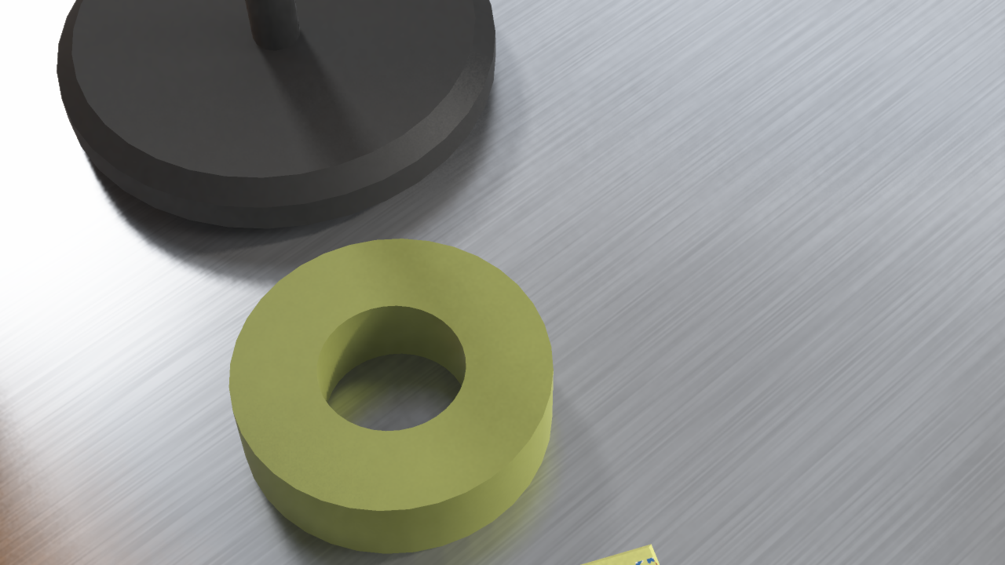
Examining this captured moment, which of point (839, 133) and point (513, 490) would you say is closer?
point (513, 490)

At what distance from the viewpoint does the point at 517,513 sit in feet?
1.13

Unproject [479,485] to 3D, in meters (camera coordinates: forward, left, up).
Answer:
(0.327, 0.005, -0.041)

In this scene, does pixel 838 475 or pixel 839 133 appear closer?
pixel 838 475

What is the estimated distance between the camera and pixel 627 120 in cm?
41.0

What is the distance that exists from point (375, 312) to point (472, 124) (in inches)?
2.70

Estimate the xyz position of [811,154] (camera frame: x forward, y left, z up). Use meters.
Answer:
(0.403, -0.077, 0.032)

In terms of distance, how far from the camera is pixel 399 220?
15.42 inches

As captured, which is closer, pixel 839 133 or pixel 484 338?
pixel 484 338

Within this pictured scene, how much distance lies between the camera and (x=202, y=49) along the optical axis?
402 mm

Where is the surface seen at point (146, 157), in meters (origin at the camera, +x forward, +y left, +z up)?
(0.382, 0.085, 0.030)

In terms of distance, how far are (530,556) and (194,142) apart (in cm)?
12.9

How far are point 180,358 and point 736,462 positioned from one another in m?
0.13

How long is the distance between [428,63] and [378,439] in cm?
10.9

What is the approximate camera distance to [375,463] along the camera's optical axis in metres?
0.33

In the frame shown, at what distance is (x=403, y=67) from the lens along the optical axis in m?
0.40

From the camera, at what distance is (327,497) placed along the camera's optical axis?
0.33 meters

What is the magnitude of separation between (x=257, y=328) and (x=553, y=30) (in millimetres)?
129

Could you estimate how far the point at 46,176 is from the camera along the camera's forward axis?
0.40 metres

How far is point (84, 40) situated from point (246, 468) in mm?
125

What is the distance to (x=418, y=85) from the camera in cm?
39.4
